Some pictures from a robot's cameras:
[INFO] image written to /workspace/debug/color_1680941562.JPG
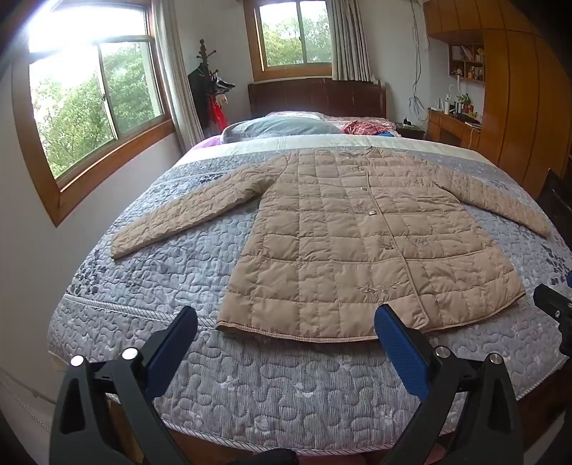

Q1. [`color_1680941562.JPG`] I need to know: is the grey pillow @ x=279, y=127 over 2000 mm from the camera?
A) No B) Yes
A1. A

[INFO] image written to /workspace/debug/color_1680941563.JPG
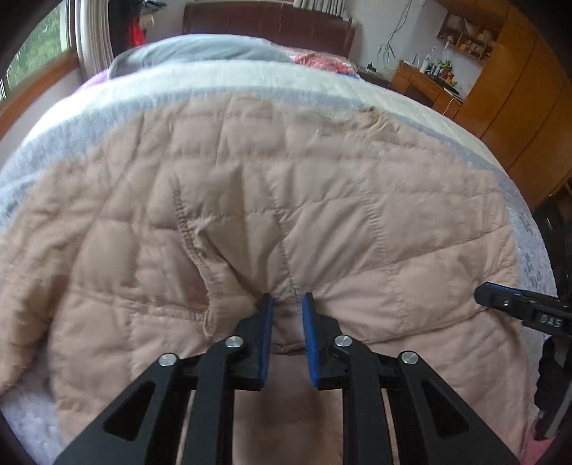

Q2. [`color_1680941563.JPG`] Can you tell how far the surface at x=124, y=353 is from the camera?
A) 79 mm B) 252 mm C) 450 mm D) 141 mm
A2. A

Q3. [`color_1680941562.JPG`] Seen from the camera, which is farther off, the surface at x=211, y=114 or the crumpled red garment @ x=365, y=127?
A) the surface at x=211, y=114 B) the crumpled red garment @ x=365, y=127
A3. A

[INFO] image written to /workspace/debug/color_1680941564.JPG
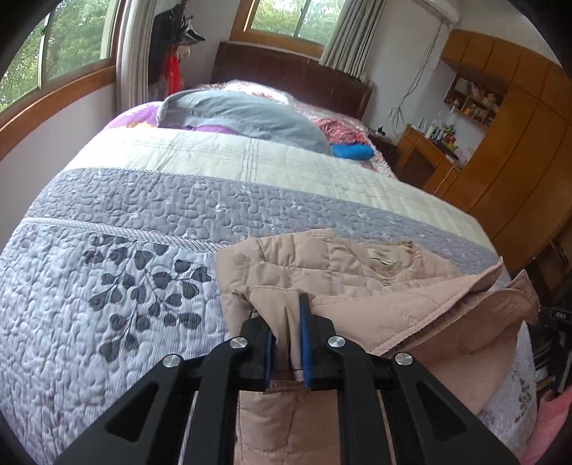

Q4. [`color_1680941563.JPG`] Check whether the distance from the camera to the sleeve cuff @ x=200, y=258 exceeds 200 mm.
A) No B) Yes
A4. A

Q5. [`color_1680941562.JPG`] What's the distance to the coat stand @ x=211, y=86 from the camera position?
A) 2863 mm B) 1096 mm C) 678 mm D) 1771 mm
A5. D

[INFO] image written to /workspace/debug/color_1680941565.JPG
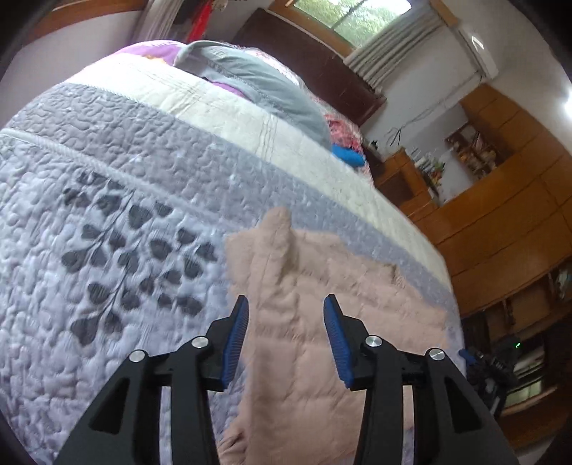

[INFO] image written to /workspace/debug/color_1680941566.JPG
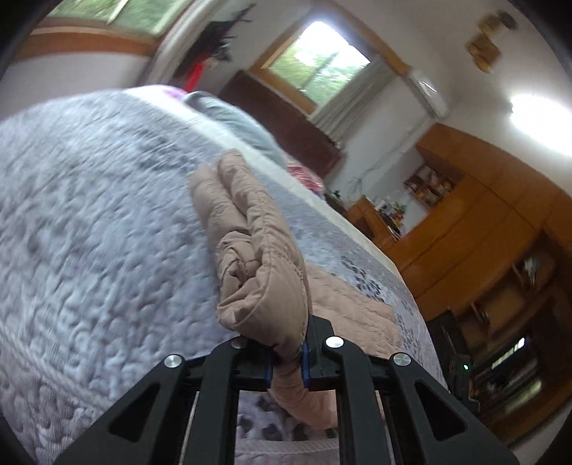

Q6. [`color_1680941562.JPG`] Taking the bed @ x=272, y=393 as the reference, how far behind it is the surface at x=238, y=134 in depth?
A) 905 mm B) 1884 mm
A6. A

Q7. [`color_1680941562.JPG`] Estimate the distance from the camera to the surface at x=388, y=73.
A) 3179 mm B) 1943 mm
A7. B

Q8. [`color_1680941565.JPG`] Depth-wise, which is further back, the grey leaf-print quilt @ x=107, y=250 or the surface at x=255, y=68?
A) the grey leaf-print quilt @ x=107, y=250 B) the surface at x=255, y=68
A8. B

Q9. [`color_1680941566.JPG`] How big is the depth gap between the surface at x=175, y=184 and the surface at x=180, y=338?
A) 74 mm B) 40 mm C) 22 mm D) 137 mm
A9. D

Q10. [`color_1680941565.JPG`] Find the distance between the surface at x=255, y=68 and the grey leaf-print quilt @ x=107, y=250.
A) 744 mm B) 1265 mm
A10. A

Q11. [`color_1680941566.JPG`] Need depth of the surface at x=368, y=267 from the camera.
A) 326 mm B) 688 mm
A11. B

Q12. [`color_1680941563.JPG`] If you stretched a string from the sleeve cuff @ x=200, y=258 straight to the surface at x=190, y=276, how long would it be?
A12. 12 mm.

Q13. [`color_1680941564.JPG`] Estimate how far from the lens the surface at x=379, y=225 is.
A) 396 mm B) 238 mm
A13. A

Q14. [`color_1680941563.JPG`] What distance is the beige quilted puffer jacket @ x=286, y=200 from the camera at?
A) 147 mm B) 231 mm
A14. A

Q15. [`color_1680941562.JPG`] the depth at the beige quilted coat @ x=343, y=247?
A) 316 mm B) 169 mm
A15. A

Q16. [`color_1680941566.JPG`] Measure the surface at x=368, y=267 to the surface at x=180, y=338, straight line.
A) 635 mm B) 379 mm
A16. A

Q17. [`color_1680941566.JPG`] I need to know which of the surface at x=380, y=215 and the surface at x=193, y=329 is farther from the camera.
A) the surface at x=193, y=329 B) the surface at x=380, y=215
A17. B

